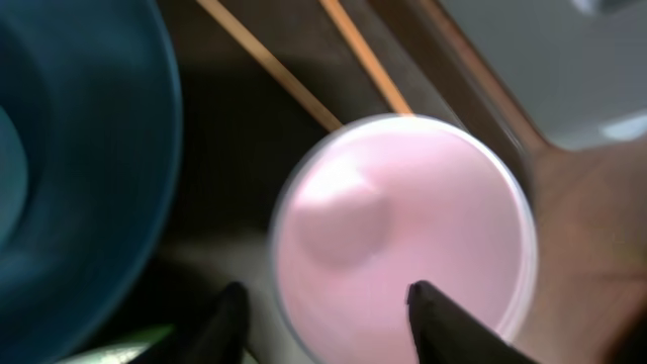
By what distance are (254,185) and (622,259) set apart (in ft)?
0.76

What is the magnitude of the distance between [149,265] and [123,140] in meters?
0.06

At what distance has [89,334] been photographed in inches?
4.29

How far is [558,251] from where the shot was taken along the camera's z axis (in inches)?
7.69

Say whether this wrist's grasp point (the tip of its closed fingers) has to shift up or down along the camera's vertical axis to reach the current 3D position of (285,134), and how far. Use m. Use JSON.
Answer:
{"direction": "up", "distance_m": 0.058}

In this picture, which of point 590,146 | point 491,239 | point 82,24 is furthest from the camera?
point 590,146

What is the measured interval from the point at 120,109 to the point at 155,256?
0.226 feet

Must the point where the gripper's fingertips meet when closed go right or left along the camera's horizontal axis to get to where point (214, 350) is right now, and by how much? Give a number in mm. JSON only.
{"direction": "left", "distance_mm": 23}

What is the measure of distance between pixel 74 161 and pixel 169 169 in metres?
0.07

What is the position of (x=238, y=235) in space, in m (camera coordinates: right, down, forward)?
(-0.043, 0.026, 0.161)

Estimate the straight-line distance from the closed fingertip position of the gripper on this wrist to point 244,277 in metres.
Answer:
0.08

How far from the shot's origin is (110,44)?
142 mm

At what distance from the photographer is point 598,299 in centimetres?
20.1

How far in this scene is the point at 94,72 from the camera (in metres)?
0.14

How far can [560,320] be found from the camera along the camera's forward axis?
0.20 meters

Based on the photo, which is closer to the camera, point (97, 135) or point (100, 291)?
point (100, 291)

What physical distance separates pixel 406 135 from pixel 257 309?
11.7 cm

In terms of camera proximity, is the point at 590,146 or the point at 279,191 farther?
the point at 590,146

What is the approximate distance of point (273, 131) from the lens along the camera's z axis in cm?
16.4

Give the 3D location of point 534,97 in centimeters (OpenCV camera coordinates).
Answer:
(11.8, -4.8, 18.4)

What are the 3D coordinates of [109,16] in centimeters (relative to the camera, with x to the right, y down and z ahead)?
(-9.4, -7.2, 14.1)

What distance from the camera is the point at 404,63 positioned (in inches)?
6.96

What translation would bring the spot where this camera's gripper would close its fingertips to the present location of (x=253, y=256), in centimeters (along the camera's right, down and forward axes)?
(-3.5, 0.3, 6.7)

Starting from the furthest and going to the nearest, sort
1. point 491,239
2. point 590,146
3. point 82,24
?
point 590,146 > point 82,24 > point 491,239

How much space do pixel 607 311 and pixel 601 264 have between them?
3.0 cm

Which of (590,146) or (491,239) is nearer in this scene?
(491,239)

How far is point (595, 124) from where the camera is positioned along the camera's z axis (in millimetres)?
166
